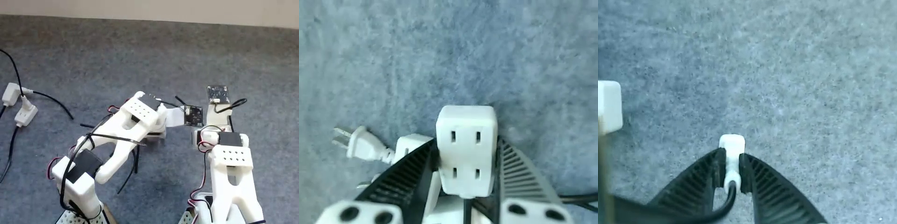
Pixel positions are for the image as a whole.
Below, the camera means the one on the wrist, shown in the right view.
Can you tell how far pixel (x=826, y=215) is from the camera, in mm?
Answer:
Looks like 172 millimeters.
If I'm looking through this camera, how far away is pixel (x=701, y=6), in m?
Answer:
0.163 meters from the camera.
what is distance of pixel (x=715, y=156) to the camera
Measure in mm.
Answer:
I'd estimate 123 millimeters.
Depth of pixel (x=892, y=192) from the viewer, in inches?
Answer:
It's roughly 6.8 inches from the lens.
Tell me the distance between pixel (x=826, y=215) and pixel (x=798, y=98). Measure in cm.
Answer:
Looks like 8.5 centimeters.
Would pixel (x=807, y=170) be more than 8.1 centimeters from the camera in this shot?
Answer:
yes
